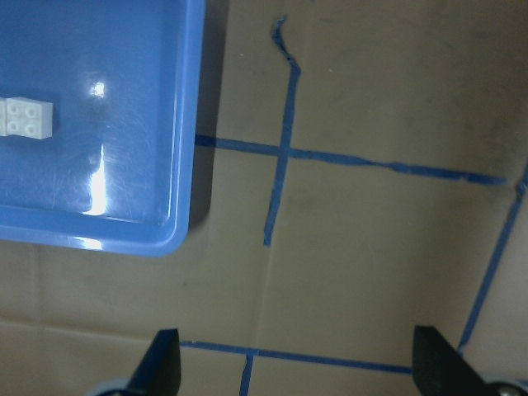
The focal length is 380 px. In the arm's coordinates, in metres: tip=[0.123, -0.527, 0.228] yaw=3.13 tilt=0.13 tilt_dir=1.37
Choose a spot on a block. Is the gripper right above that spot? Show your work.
Block: at (30, 117)
Going straight down, the gripper lands at: (283, 199)
Gap right in the picture ≈ -0.229 m
Gap up in the picture ≈ 0.087 m
Picture right, in the arm's axes = (cos(yaw), sin(yaw)) = (cos(3.13), sin(3.13)) = (-1.000, 0.012)
Picture up, in the arm's axes = (-sin(yaw), cos(yaw)) = (-0.012, -1.000)
Move = gap right * picture right + gap up * picture up = -0.229 * (-1.000, 0.012) + 0.087 * (-0.012, -1.000) = (0.228, -0.090) m
New position = tip + move = (0.123, -0.527) + (0.228, -0.090) = (0.351, -0.617) m
Distance to move = sqrt(0.228^2 + (-0.090)^2) = 0.245 m
Lined up (within 0.02 m)? 0.245 >= 0.02, so no
